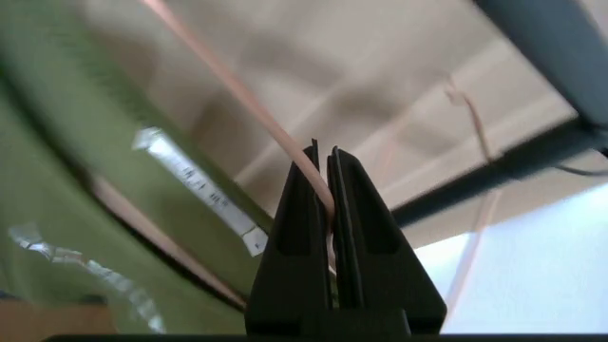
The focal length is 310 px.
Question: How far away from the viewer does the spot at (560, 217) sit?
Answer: Approximately 75.4 cm.

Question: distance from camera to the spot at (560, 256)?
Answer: Approximately 75.7 cm.

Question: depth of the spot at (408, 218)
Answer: Approximately 26.6 cm.

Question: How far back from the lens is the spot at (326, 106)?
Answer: Approximately 45.8 cm.

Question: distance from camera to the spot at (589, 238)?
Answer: Approximately 71.5 cm.

